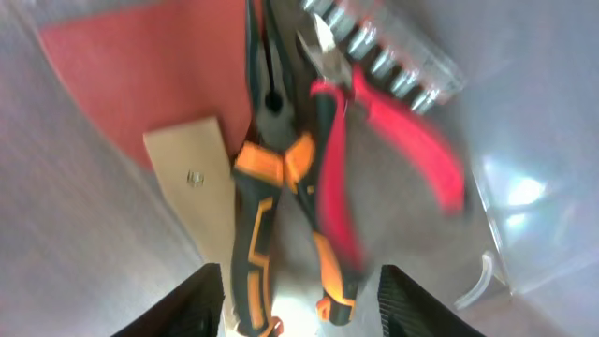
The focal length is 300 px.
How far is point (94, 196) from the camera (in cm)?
16.4
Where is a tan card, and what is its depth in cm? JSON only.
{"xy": [201, 178], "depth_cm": 13.9}
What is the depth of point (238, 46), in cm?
13.3
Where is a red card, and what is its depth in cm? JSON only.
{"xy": [140, 84], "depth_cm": 13.6}
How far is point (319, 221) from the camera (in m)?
0.14
